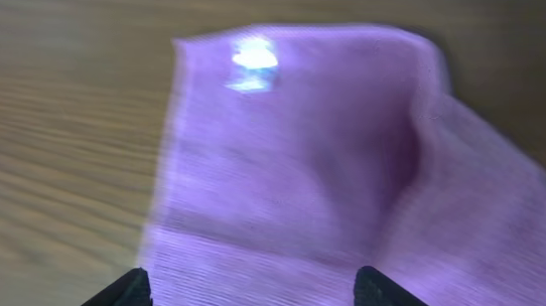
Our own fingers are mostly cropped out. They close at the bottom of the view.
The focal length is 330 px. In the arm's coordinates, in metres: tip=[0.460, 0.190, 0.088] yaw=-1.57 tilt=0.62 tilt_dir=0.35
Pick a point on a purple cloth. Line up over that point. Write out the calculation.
Purple cloth: at (336, 173)
Where the gripper would land: (288, 259)
Gap right in the picture ≈ 0.028 m
Gap up in the picture ≈ 0.048 m
Picture right, in the arm's axes = (cos(yaw), sin(yaw)) = (cos(-1.57), sin(-1.57)) = (0.001, -1.000)
Picture up, in the arm's axes = (-sin(yaw), cos(yaw)) = (1.000, 0.001)
Move = gap right * picture right + gap up * picture up = 0.028 * (0.001, -1.000) + 0.048 * (1.000, 0.001) = (0.048, -0.028) m
New position = tip + move = (0.460, 0.190) + (0.048, -0.028) = (0.508, 0.162) m
Length of the move = sqrt(0.048^2 + (-0.028)^2) = 0.056 m
Lined up before moving (within 0.02 m)? 0.056 >= 0.02, so no
